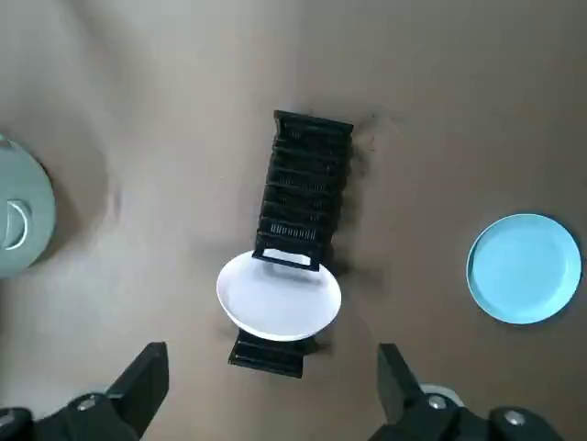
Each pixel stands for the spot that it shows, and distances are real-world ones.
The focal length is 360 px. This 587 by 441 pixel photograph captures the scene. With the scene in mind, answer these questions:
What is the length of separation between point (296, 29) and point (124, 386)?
60.3 cm

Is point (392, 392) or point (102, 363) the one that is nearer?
point (392, 392)

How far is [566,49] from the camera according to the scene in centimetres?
56.6

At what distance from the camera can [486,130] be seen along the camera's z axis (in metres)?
0.583

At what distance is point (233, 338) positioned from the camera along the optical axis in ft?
2.084

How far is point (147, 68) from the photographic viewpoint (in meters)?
0.600

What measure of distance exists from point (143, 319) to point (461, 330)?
565mm

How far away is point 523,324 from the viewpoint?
608mm

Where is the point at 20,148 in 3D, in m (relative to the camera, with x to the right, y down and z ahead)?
(-0.458, -0.123, 0.588)

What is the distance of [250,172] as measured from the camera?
60.8 centimetres

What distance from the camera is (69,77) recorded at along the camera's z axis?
607 mm

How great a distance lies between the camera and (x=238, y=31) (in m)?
0.588

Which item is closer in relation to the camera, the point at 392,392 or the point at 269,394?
the point at 392,392

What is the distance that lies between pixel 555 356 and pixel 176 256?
0.683 metres

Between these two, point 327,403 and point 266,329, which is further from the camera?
point 327,403

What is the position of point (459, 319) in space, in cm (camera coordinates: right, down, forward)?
(28.7, 16.8, 61.3)

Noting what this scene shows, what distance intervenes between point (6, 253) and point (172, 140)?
299 mm

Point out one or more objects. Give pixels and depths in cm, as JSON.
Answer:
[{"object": "black dish rack", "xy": [307, 183], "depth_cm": 57.3}]
